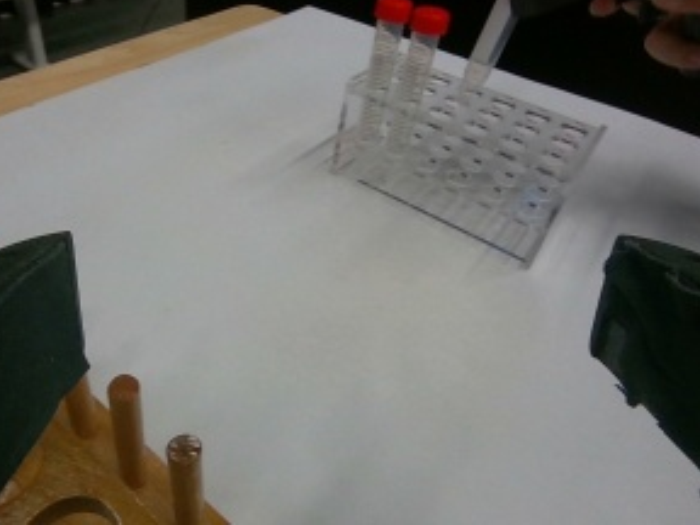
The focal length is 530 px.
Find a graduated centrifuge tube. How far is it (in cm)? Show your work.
Position in the image: (431, 20)
Edge pixels: (387, 151), (434, 7)
Size in pixels = sqrt((434 - 387)^2 + (151 - 7)^2) = 151 px
Actual size ≈ 9.5 cm
Distance from the camera = focal length * actual size / size in pixels = 530 * 9.5 / 151 = 33.3 cm
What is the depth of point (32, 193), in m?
0.349
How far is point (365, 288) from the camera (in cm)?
31.2
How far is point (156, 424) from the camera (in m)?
0.235
